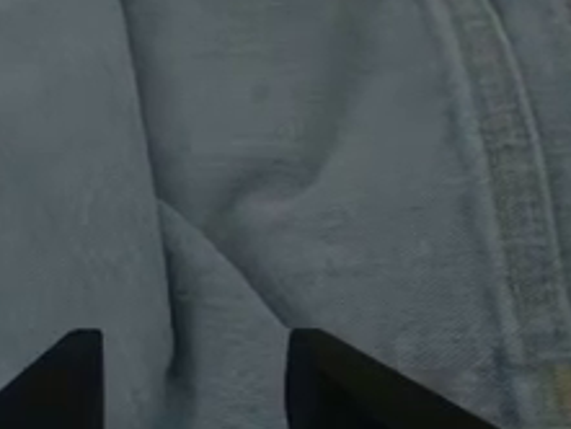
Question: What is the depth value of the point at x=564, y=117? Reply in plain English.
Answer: About 7.8 in from the camera.

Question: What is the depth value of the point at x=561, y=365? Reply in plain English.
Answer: About 6.9 in from the camera.

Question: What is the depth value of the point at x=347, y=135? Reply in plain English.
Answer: About 8.1 in from the camera.

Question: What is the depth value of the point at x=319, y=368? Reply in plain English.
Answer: About 3.7 in from the camera.

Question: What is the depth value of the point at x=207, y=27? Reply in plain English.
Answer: About 8.4 in from the camera.

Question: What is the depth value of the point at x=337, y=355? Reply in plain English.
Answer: About 3.9 in from the camera.

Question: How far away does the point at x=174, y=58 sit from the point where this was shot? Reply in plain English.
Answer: It's 8.3 in away.

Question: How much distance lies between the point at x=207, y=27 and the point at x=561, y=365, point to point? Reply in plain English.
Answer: Roughly 4.4 in in a straight line.

